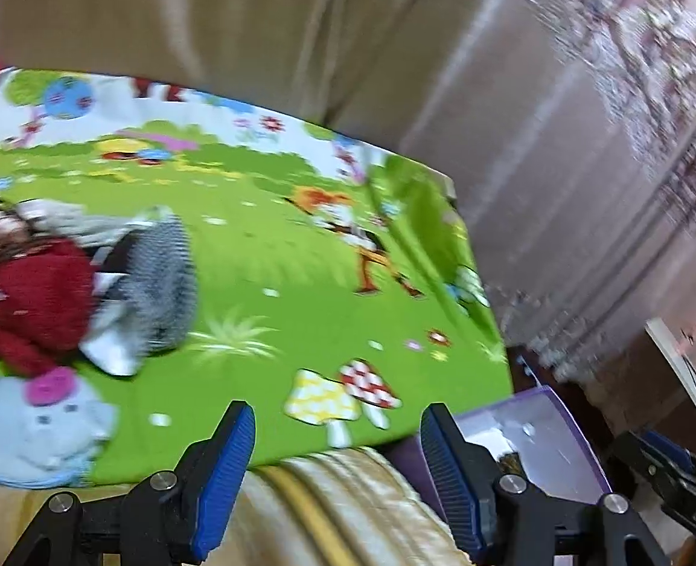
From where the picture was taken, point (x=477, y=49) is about 59 centimetres away.
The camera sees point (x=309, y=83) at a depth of 64 centimetres.
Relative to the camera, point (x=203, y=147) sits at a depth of 56 centimetres.
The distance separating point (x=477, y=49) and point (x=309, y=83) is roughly 33 centimetres.
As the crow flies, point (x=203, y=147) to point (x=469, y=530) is 62 centimetres.
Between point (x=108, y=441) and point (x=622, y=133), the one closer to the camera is point (x=108, y=441).
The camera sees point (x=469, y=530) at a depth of 7 centimetres.
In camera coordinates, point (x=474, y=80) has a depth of 64 centimetres.
